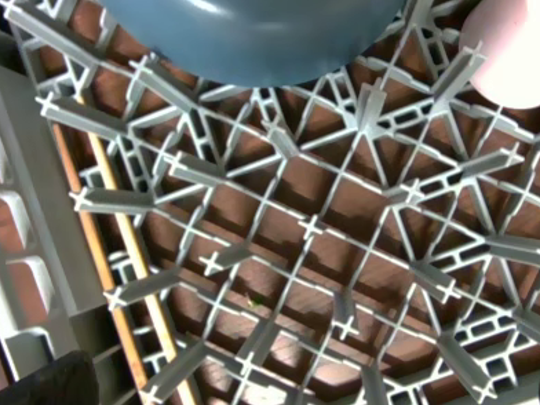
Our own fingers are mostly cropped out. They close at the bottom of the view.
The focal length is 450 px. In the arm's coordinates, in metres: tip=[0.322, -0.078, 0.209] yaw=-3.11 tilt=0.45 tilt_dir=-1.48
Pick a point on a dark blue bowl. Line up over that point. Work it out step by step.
Dark blue bowl: pixel (254, 32)
Spot straight below the gripper: (332, 281)
Error right in the image ≈ -0.039 m
Error up in the image ≈ 0.133 m
Image right, in the arm's axes = (cos(yaw), sin(yaw)) = (cos(-3.11), sin(-3.11)) = (-1.000, -0.032)
Image up, in the arm's axes = (-sin(yaw), cos(yaw)) = (0.032, -1.000)
Move = error right * image right + error up * image up = -0.039 * (-1.000, -0.032) + 0.133 * (0.032, -1.000) = (0.043, -0.132) m
Goal = tip + move = (0.322, -0.078) + (0.043, -0.132) = (0.365, -0.210) m
Length of the move = sqrt(0.043^2 + (-0.132)^2) = 0.139 m
Lined up to begin with (within 0.02 m)? 0.139 >= 0.02, so no
